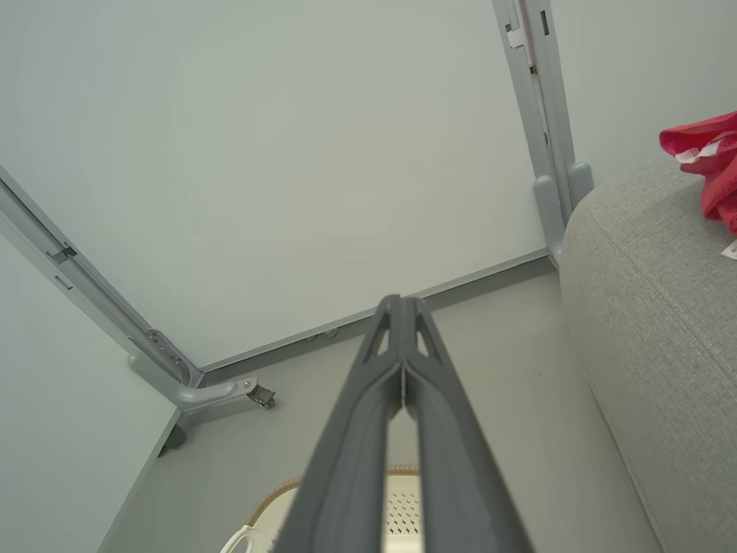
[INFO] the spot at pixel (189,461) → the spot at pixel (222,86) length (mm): 792
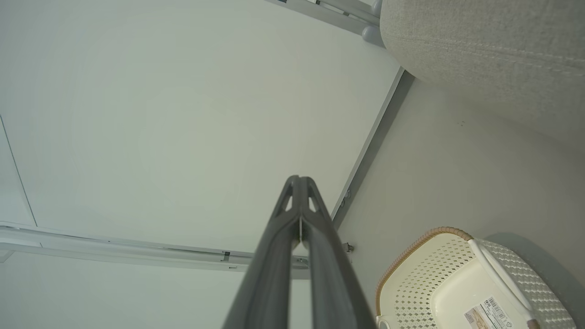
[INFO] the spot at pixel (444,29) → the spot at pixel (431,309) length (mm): 565
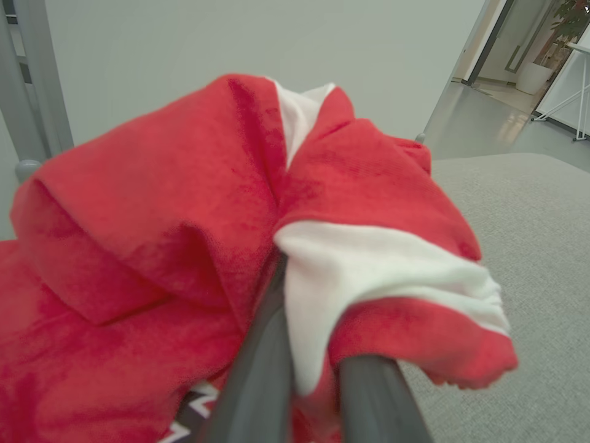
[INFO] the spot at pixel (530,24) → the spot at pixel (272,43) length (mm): 4210
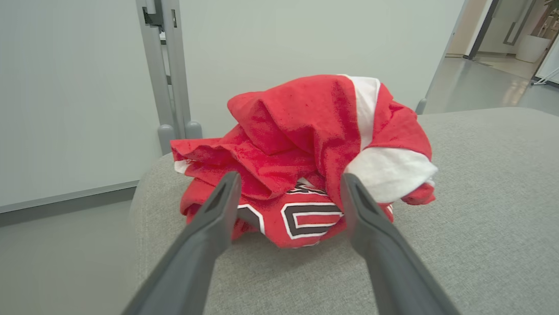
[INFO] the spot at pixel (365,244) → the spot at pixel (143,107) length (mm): 645
